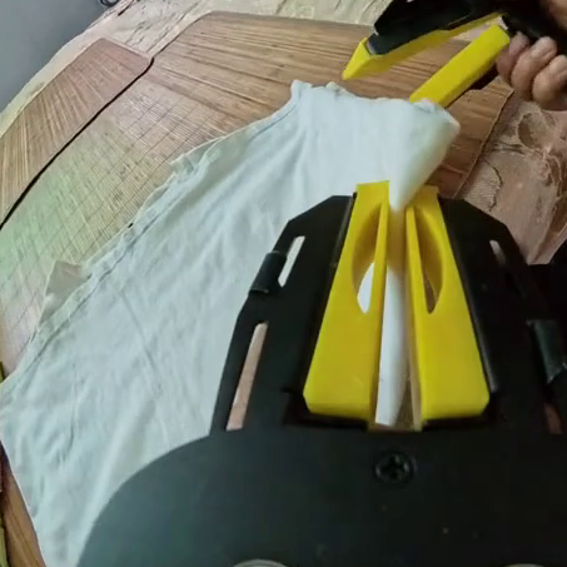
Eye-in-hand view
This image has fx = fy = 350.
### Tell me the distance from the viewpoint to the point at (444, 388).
roughly 2.6 inches

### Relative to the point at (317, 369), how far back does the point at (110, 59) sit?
roughly 38.5 inches

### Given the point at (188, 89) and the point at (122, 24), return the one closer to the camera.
the point at (188, 89)

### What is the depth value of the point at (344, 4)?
roughly 26.1 inches

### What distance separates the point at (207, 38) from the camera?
roughly 33.1 inches

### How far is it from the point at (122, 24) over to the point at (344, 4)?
roughly 45.4 inches

